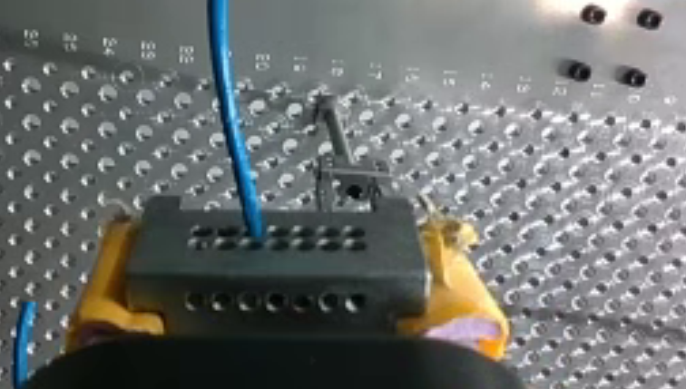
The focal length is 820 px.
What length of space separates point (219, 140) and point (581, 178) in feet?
0.687

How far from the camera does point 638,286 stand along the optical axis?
0.512 m

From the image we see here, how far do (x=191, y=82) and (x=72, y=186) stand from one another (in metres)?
0.094

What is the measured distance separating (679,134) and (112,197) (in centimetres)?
32.4

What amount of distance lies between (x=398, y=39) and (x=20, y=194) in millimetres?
233

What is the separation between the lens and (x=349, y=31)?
0.447 m

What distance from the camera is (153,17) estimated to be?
43.7cm

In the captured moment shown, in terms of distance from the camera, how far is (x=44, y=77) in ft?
1.453

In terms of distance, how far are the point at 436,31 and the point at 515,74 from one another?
0.166 ft

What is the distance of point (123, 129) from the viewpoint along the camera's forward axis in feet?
1.494

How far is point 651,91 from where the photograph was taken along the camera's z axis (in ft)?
1.539

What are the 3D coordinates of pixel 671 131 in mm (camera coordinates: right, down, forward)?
(183, -35, 478)

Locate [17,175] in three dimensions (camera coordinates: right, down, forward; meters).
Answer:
(-0.189, -0.011, 0.464)

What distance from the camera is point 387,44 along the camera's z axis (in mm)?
451

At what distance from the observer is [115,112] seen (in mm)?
452

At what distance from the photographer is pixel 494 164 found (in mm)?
478

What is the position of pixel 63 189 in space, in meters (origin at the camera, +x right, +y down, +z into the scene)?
(-0.161, -0.003, 0.465)

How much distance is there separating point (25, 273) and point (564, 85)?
1.085 ft
